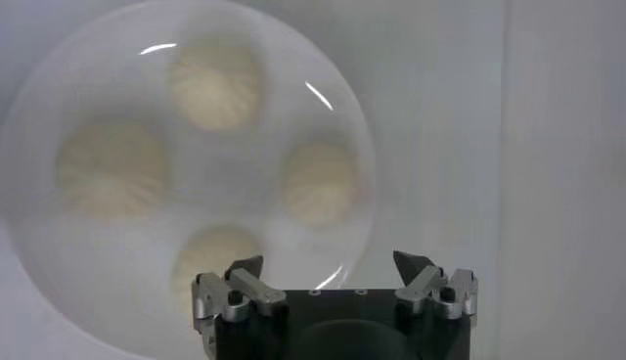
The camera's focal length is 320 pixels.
[request] I want to know how far the baozi near column 322, row 180 is from the camera. [cm]
[reply] 34
[request] How far does the surface at column 412, row 117 sit from the baozi near column 322, row 180? [cm]
[reply] 14
[request] Check which of the surface at column 428, row 136 and the surface at column 219, row 110 is farther from the camera.
[reply] surface at column 428, row 136
[request] Please tell me the depth of the surface at column 412, row 117 as seen from the camera. [cm]
[reply] 39
[request] Looking at this photo, is the surface at column 160, row 70 or the surface at column 578, row 186 farther from where the picture was taken?
[reply] surface at column 578, row 186
